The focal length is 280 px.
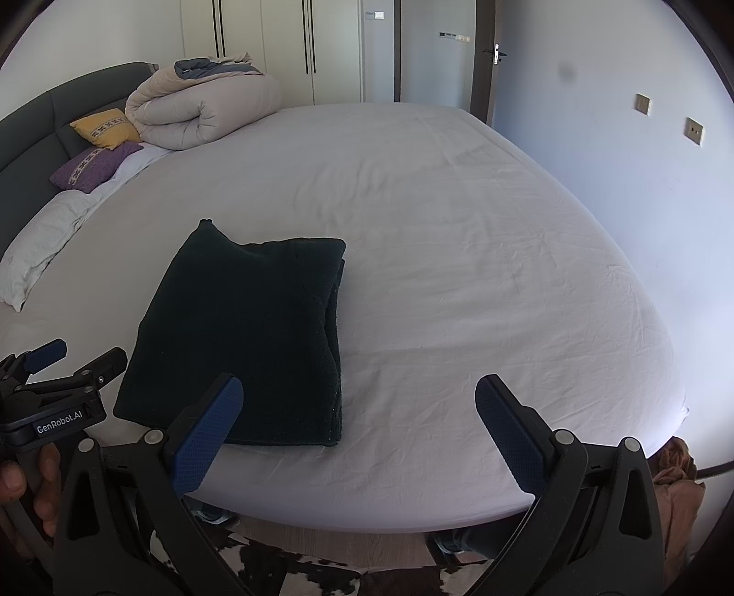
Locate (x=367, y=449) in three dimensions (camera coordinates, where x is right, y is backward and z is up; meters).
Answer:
(0.004, -0.209, -0.121)

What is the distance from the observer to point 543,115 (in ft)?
4.144

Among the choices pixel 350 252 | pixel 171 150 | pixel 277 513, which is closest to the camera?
pixel 277 513

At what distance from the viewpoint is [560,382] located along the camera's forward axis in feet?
0.763

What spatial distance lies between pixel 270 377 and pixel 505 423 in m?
0.197

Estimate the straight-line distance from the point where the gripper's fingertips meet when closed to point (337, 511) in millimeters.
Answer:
134

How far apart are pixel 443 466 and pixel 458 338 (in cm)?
13.2

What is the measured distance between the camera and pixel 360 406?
0.237 m

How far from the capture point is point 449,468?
0.635ft

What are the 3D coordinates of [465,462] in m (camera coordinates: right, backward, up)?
(0.086, -0.195, -0.132)

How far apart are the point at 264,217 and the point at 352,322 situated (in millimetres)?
281

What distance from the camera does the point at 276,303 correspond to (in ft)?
0.948

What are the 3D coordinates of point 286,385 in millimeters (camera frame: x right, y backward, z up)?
(-64, -226, -70)

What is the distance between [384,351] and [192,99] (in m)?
1.383

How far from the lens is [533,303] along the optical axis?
30.3 cm

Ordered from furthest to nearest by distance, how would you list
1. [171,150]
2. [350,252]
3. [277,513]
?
[171,150] > [350,252] > [277,513]

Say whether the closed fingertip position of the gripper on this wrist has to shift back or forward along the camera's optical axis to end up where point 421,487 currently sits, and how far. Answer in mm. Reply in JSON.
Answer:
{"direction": "forward", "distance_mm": 56}

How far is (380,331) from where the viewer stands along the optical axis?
0.290 metres

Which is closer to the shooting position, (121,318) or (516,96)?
(121,318)

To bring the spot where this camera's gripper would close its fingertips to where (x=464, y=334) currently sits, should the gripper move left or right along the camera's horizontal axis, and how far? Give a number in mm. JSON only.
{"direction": "right", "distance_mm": 106}

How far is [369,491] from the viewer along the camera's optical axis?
18.4 centimetres

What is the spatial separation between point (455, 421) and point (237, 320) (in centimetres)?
23.3

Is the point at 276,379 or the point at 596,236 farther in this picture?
the point at 596,236

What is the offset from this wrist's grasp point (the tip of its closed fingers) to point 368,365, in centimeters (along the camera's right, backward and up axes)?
(0.5, -13.5, -2.3)

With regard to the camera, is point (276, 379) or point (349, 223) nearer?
point (276, 379)

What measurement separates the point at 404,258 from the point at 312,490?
28.9cm

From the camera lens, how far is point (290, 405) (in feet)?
0.700
